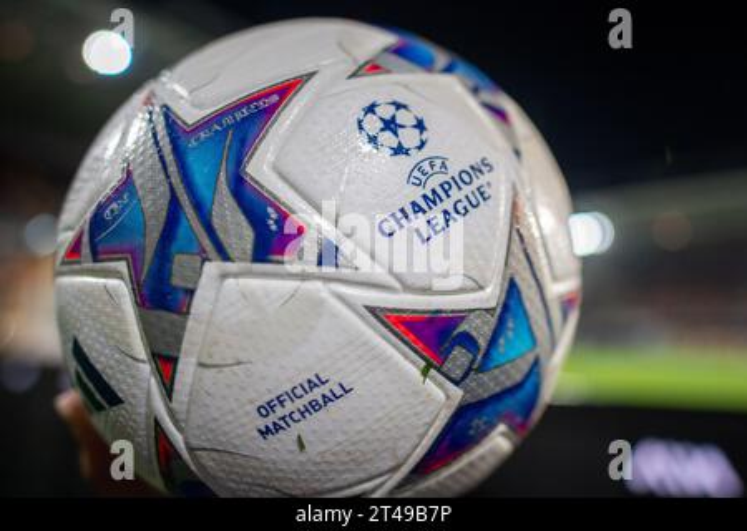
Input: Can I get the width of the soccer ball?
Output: 0.217 metres
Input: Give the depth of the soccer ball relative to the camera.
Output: 0.408 metres
